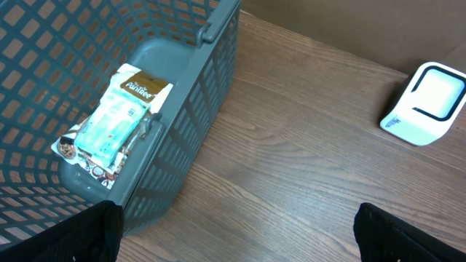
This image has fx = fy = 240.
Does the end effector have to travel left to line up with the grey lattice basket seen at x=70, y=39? yep
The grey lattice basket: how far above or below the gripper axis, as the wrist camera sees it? 3.9 cm up in the tool frame.
